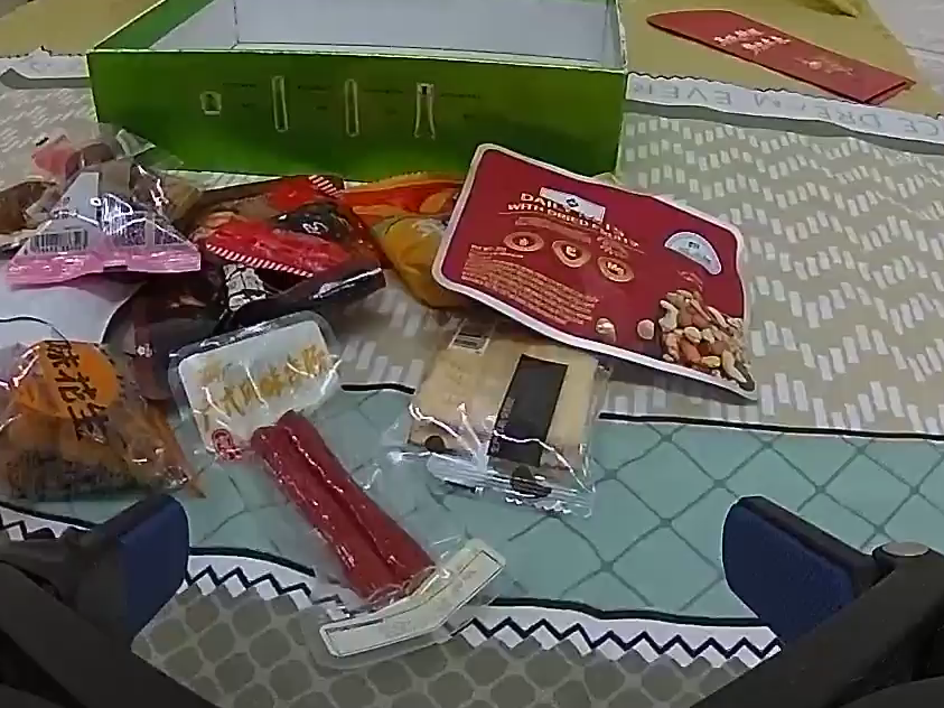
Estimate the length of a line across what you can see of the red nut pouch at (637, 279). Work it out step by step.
True span ≈ 12.7 cm
Edge pixels: (452, 219), (748, 315)
Span in pixels = √((748 − 452)² + (315 − 219)²) = 311 px
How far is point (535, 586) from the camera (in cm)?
22.7
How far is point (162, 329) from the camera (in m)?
0.293
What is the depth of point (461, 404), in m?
0.266
